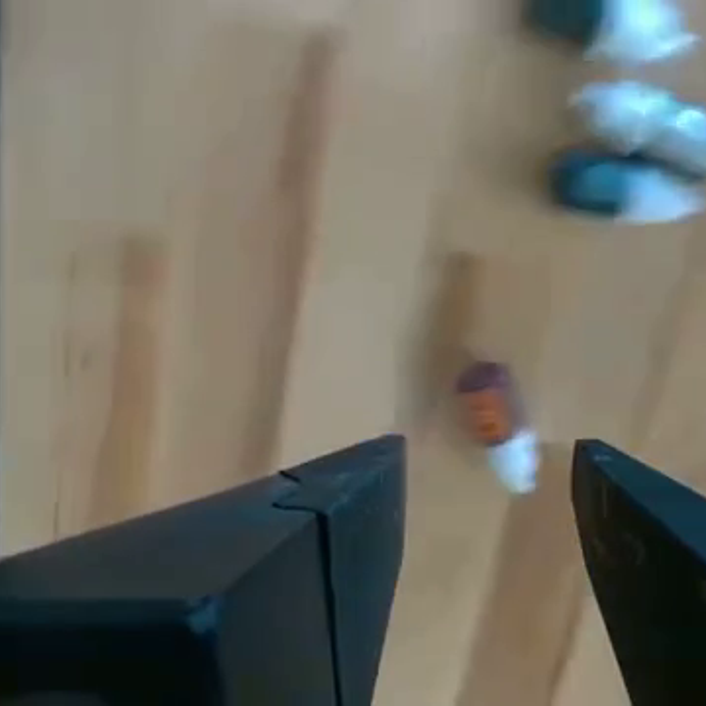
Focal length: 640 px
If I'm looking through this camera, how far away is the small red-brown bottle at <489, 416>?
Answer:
0.234 metres
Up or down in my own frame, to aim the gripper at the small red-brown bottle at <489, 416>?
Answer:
down
